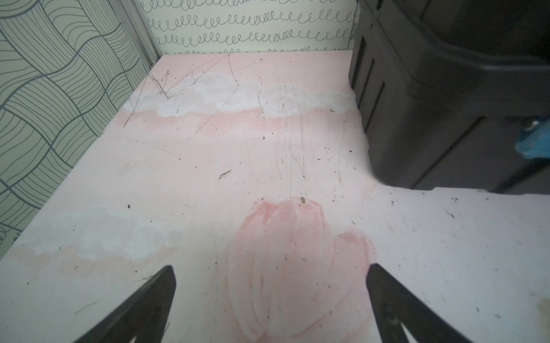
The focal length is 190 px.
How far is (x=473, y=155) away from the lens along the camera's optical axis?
5.29 inches

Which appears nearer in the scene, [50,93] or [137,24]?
[50,93]

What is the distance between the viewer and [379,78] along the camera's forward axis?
169 millimetres

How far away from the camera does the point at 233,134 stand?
234 mm

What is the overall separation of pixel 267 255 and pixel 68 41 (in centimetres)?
38.8

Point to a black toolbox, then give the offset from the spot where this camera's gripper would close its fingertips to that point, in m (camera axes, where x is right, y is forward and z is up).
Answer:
(445,103), offset (0.100, 0.015, 0.085)

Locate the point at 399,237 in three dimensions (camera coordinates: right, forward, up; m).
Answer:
(0.101, 0.153, -0.052)

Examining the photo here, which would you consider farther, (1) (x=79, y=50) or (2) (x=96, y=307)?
(1) (x=79, y=50)

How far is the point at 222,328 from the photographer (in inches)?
4.97

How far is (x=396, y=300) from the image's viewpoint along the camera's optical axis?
74mm

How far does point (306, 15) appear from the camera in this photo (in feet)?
1.078

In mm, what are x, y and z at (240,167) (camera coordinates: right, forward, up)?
(-32, 204, 0)

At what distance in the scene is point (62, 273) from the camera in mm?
153

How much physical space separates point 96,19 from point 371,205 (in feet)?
1.546

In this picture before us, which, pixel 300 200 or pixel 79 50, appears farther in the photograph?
pixel 79 50

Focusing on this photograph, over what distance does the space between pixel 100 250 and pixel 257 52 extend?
35.8 centimetres

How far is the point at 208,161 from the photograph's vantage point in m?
0.211

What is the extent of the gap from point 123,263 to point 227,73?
0.284 metres
